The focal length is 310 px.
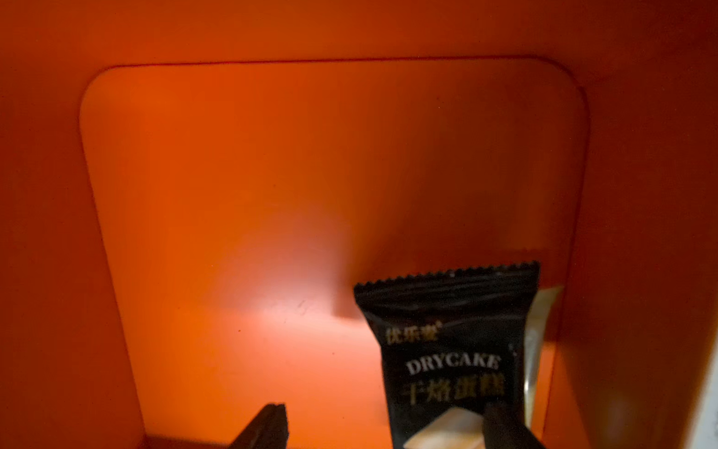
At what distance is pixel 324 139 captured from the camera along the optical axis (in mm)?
112

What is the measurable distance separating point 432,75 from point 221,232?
0.310 ft

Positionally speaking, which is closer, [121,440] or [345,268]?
[345,268]

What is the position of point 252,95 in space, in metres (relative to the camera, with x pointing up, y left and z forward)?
(0.041, 0.037, 0.114)

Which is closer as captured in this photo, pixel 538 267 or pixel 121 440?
pixel 538 267

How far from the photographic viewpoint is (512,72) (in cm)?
9.8

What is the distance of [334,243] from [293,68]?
5.8 centimetres

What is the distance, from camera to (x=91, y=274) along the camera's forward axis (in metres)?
0.130

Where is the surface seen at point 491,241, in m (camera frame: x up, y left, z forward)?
(-0.006, -0.048, 0.109)

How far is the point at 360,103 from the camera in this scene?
108mm

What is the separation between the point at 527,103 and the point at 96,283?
174 mm

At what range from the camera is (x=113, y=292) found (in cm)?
13.9

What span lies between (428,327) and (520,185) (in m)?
0.058

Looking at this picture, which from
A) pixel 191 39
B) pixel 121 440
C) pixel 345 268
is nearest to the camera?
pixel 191 39

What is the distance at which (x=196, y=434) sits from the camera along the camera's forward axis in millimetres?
149

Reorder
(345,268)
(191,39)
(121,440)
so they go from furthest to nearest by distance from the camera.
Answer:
1. (121,440)
2. (345,268)
3. (191,39)

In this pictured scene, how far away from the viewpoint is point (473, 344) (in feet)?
0.363

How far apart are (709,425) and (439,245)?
0.132 m

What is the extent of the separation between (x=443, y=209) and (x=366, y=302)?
0.144 ft

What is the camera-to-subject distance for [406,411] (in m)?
0.118

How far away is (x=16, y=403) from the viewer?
0.354 ft

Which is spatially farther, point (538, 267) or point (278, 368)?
point (278, 368)

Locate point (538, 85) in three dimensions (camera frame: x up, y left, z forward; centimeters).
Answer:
(4.1, -5.8, 9.7)
